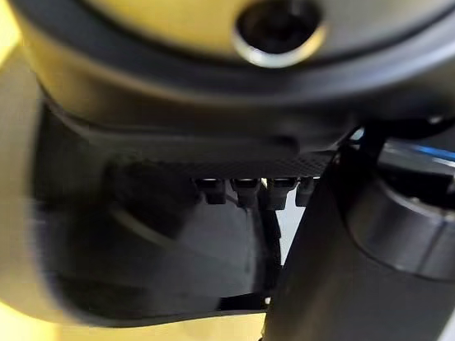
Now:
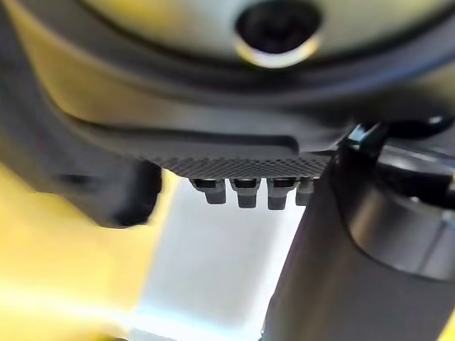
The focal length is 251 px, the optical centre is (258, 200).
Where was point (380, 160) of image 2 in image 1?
on the gripper
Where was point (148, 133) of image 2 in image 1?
on the gripper
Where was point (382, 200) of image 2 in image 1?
on the gripper
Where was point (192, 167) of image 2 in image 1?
on the gripper
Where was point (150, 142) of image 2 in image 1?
on the gripper
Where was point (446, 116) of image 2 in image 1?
on the gripper
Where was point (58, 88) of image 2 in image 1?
on the gripper
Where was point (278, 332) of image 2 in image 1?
on the gripper
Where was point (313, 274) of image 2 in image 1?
on the gripper
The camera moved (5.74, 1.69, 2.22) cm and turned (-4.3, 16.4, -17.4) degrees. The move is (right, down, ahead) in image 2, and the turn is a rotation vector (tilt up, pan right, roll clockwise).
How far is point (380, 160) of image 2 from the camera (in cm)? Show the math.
In image 1: it moves with the camera, so can't triangulate
Depth by eye ~ 5.4 cm
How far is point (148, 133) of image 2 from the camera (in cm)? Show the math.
In image 1: it moves with the camera, so can't triangulate
Depth by eye ~ 6.7 cm
